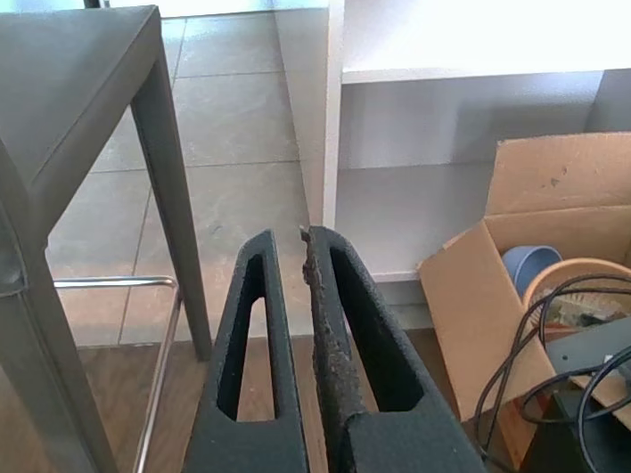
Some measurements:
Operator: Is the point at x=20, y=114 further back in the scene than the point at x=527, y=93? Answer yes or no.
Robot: No.
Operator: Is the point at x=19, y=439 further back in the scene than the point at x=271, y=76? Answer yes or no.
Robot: No.
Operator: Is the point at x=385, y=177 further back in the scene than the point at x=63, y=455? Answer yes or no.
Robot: Yes.
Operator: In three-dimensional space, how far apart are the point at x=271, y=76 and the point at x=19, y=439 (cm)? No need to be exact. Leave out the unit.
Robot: 131
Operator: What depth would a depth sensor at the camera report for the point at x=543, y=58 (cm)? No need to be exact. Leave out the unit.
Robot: 72
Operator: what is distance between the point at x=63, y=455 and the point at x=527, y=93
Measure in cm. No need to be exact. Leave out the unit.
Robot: 99
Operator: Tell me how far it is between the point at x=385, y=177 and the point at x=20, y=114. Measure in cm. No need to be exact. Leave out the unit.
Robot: 82
